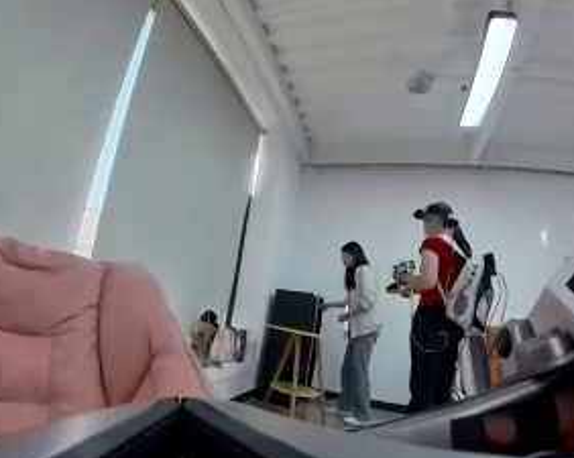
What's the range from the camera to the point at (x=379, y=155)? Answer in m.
Approx. 3.743 m
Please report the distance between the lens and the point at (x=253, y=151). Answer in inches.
Approx. 113.6 in
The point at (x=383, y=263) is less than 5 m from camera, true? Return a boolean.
True
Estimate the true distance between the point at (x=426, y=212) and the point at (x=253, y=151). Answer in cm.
Approx. 157.6 cm
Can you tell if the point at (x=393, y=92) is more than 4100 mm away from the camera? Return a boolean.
False
